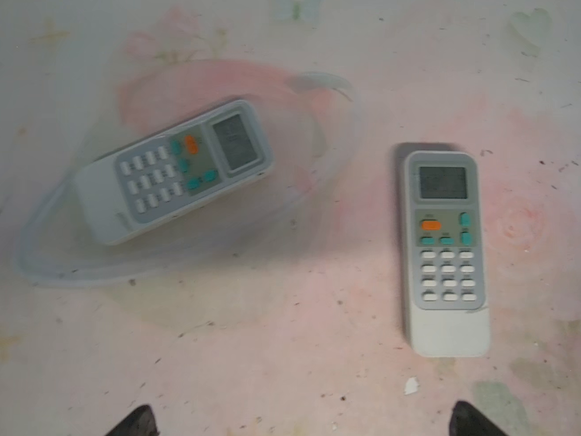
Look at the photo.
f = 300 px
Which way should I jog the tool to line it up with the remote control at (x=446, y=252), left or right?
Going by the photo, right.
Compute the distance along the gripper's forward axis from the finger tips to the remote control at (x=446, y=252).
Roughly 12.6 cm ahead of the tips.
